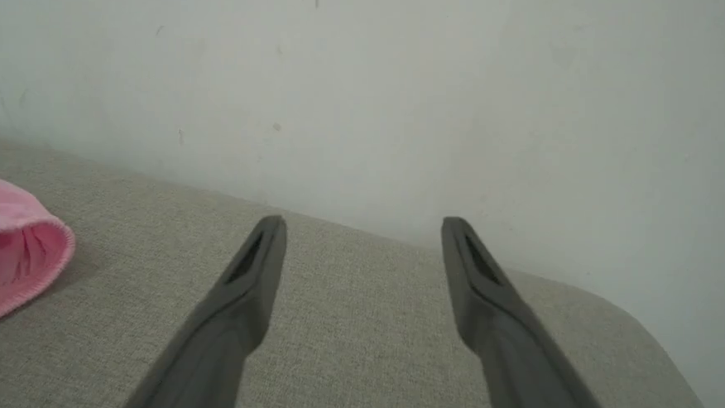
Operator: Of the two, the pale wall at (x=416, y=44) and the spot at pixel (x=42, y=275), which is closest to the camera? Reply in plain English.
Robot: Looks like the spot at pixel (x=42, y=275).
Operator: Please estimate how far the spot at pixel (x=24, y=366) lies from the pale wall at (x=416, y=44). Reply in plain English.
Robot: The distance is about 404 millimeters.
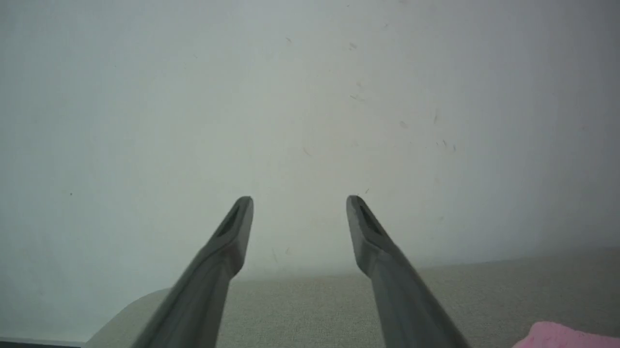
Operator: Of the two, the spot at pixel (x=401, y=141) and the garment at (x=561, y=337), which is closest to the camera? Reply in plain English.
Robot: Looks like the garment at (x=561, y=337).
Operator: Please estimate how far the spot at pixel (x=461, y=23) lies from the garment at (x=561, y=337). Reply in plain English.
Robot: The distance is about 478 millimeters.
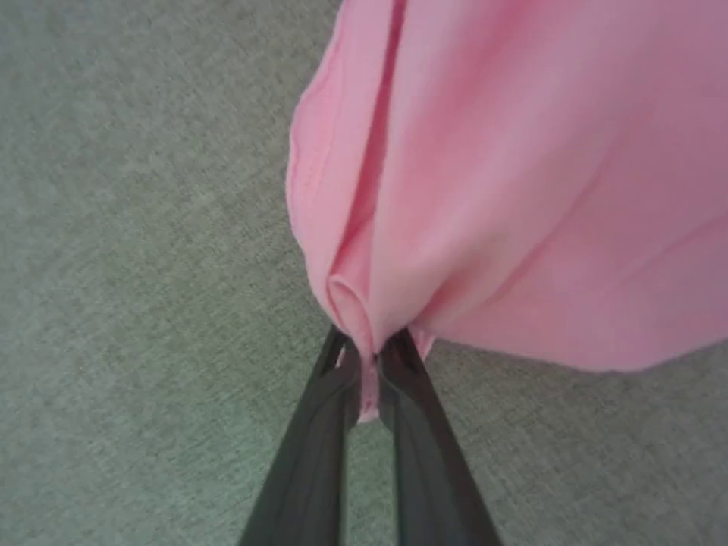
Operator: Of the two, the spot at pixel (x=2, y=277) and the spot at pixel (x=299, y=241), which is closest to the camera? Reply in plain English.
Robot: Looks like the spot at pixel (x=299, y=241).
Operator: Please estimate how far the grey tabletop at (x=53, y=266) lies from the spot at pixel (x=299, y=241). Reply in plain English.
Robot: The distance is about 79 millimeters.
